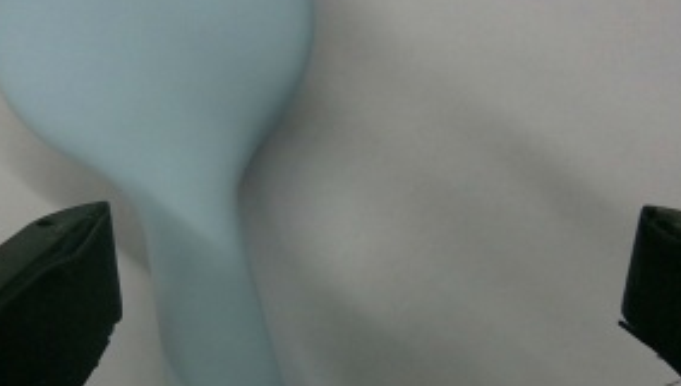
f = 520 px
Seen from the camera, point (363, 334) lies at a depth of 13.4 cm.
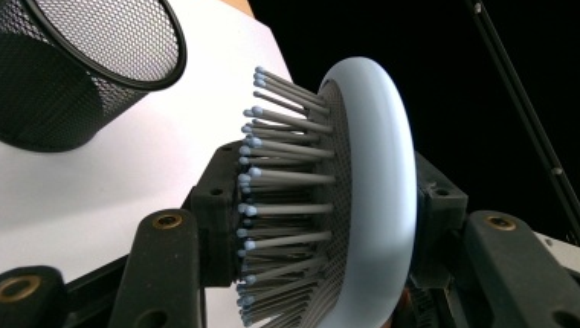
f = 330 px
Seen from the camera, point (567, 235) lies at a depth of 92.8 cm.
